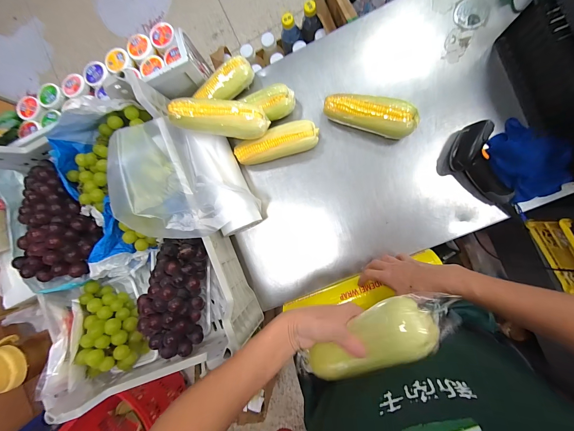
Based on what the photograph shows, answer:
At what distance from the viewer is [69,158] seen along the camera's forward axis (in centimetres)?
54.6

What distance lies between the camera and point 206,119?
47.7 centimetres

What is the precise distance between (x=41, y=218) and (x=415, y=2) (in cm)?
85.9

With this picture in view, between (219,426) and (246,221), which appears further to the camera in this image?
(246,221)

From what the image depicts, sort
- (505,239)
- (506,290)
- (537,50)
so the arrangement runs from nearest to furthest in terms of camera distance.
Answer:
(506,290)
(537,50)
(505,239)

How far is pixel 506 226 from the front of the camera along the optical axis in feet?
2.37

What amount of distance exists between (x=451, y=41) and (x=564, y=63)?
192 millimetres

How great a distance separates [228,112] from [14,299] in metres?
0.66

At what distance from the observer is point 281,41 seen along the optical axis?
75.2 cm

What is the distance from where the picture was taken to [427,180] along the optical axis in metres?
0.53

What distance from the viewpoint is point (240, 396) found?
31.3cm

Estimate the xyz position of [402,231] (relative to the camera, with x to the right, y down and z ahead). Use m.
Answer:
(0.239, 0.033, 0.544)

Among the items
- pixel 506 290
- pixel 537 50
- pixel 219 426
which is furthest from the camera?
pixel 537 50

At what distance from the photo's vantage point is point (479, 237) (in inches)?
33.68

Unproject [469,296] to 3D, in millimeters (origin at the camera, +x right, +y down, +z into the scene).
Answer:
(240, 107, 347)

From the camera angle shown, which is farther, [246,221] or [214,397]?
[246,221]

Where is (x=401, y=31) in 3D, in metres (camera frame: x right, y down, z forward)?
(0.238, -0.383, 0.548)

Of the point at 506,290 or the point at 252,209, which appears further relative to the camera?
the point at 252,209

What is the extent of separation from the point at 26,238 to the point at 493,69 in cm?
96.2

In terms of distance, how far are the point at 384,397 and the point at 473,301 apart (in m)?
0.20

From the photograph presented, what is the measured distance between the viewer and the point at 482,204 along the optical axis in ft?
1.69

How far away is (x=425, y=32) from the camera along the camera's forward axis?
21.28 inches

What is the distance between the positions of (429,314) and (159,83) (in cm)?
61.0
